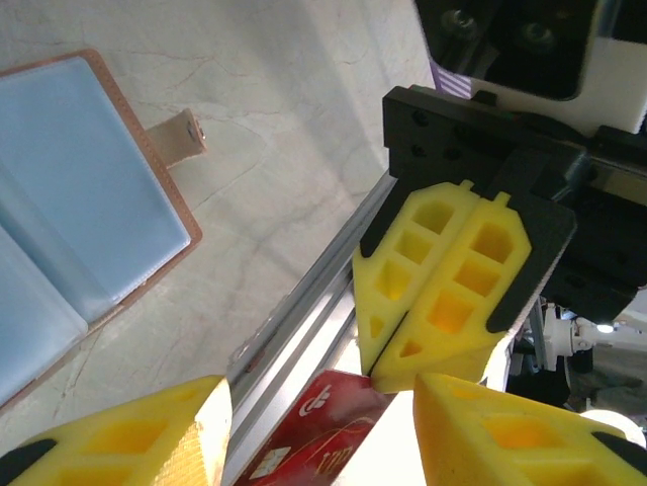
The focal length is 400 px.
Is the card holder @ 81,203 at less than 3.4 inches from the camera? no
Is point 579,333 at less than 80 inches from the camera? yes
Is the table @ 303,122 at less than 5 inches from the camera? no
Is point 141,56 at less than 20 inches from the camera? yes
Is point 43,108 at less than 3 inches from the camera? no
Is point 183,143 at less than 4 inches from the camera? no
